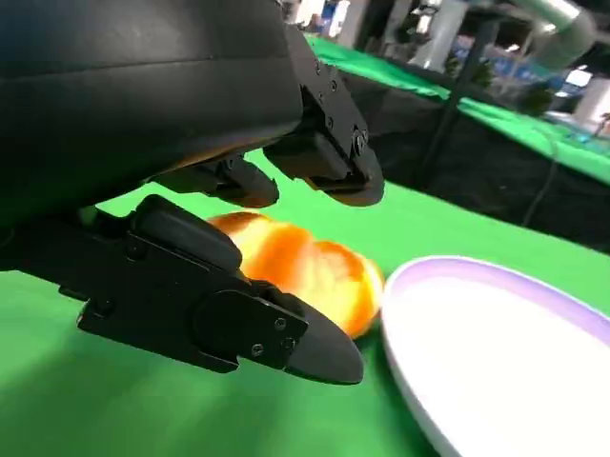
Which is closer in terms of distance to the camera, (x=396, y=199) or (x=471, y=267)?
(x=471, y=267)

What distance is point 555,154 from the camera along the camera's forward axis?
0.71 m

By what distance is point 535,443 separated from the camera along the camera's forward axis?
167mm

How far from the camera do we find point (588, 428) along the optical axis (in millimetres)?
184

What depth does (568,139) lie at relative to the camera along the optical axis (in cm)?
79.7

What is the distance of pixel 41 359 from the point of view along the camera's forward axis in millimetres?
140

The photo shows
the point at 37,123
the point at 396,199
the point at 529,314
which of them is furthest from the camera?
the point at 396,199

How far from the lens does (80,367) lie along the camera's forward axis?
14.2 cm

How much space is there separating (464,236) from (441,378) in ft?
0.73

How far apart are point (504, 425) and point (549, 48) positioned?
148.0 cm

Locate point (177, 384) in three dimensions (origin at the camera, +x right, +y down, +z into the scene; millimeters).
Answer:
(-52, 61, 147)

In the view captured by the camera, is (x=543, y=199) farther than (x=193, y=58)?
Yes

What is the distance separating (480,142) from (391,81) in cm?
22.5

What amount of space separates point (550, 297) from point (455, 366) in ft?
0.38

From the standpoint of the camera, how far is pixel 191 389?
0.15 metres

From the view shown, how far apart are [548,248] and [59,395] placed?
0.46m

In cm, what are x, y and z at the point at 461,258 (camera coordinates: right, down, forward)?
(10.6, 2.0, 26.3)

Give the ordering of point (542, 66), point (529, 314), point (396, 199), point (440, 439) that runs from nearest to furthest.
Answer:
point (440, 439) → point (529, 314) → point (396, 199) → point (542, 66)

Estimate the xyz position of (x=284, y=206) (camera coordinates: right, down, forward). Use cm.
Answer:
(-2.2, -2.1, 32.3)

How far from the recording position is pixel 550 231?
2.512 ft

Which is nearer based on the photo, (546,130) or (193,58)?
(193,58)

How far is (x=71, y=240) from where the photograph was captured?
0.242 feet

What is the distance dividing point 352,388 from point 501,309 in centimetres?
14.4
